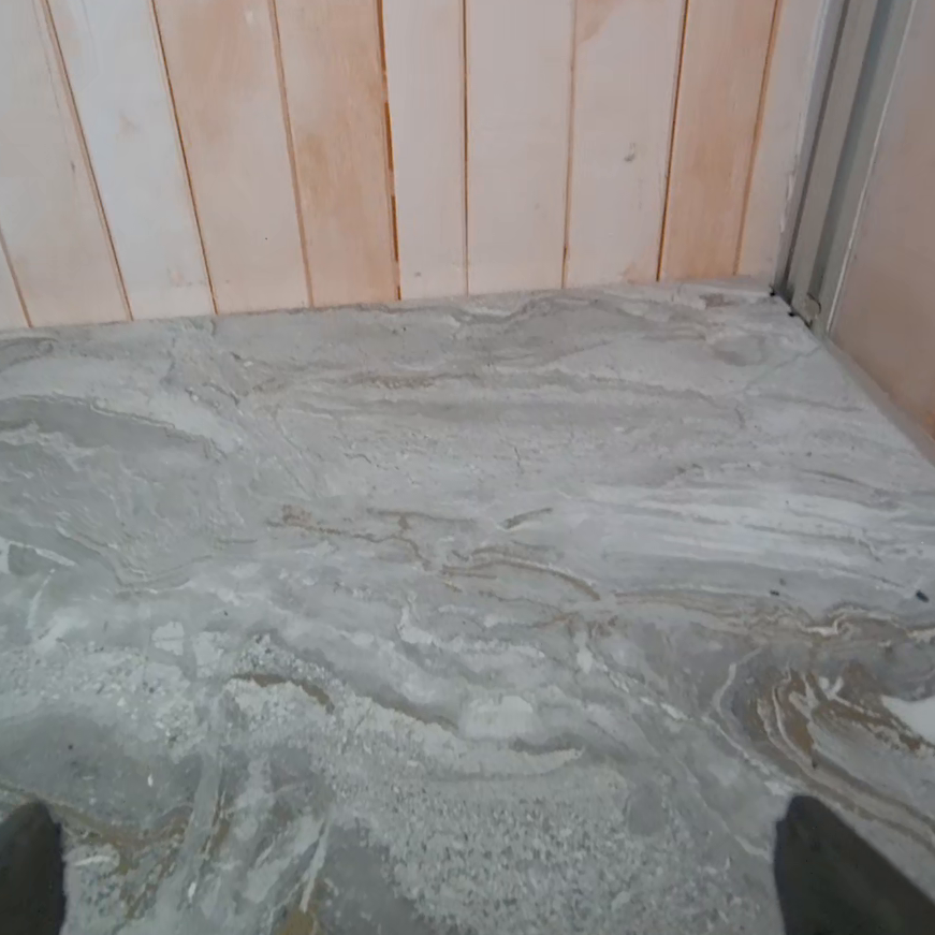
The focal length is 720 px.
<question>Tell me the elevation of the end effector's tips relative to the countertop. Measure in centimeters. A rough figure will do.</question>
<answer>The drop is 11 cm.</answer>
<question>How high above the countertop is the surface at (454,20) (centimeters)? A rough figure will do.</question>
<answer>Its height is 15 cm.</answer>
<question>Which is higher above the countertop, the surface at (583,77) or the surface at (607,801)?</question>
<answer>The surface at (583,77) is higher.</answer>
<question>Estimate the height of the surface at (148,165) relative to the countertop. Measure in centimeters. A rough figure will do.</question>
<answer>Its height is 9 cm.</answer>
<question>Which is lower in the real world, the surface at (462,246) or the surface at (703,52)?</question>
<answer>The surface at (462,246) is lower.</answer>
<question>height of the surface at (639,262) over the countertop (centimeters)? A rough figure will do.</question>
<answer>Its height is 0 cm.</answer>
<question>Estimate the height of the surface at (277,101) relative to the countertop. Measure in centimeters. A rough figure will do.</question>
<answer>It's 12 cm up.</answer>
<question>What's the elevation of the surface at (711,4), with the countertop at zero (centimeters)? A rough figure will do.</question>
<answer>It's 15 cm up.</answer>
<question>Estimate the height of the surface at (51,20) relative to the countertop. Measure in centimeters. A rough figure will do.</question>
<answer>Its height is 17 cm.</answer>
